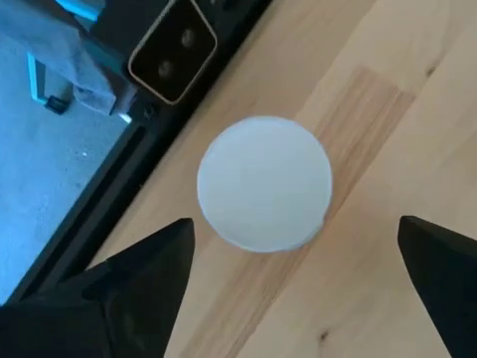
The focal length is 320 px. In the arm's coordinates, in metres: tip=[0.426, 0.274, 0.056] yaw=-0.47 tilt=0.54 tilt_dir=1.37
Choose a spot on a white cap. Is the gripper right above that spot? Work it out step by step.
White cap: pixel (264, 174)
Going straight down, the gripper lands at: (302, 233)
Gap right in the image: about -0.012 m
Gap up in the image: about 0.019 m
Image right, in the arm's axes = (cos(yaw), sin(yaw)) = (cos(-0.47), sin(-0.47)) = (0.892, -0.453)
Image up, in the arm's axes = (-sin(yaw), cos(yaw)) = (0.453, 0.892)
Move = gap right * image right + gap up * image up = -0.012 * (0.892, -0.453) + 0.019 * (0.453, 0.892) = (-0.002, 0.022) m
Target = tip + move = (0.426, 0.274) + (-0.002, 0.022) = (0.424, 0.296) m
Length of the move = sqrt((-0.002)^2 + 0.022^2) = 0.022 m
Lined up (within 0.02 m)? 0.022 >= 0.02, so no
